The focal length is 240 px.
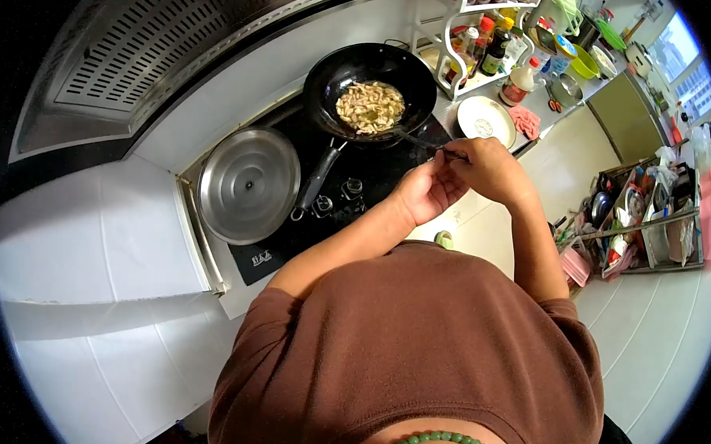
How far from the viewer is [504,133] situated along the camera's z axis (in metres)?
0.62

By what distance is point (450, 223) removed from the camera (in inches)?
55.97

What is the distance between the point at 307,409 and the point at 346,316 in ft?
0.34

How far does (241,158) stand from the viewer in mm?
606

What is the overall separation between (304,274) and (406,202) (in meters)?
0.17

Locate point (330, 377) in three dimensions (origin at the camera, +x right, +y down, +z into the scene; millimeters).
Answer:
(-22, 131, 175)

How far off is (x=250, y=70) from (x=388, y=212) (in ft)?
1.78

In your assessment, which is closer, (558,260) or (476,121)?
(558,260)

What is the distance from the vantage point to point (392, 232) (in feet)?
1.08

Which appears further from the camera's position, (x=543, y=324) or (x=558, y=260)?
(x=558, y=260)

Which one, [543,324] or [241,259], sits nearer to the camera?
[543,324]

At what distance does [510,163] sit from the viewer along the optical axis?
0.24m

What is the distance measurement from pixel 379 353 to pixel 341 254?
0.17m

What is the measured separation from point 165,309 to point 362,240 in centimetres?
82.0

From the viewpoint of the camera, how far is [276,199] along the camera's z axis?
59.5cm

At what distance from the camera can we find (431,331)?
200mm

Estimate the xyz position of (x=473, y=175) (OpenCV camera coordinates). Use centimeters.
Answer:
(14.0, -5.5, 26.3)

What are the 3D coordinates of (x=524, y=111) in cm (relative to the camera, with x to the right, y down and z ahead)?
(58.8, -38.3, 63.5)

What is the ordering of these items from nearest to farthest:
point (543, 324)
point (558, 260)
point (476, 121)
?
point (543, 324)
point (558, 260)
point (476, 121)

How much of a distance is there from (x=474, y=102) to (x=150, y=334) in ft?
4.32

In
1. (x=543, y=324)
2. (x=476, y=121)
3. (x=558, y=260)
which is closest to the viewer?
(x=543, y=324)

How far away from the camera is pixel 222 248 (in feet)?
2.20

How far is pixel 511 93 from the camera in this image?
1.935ft
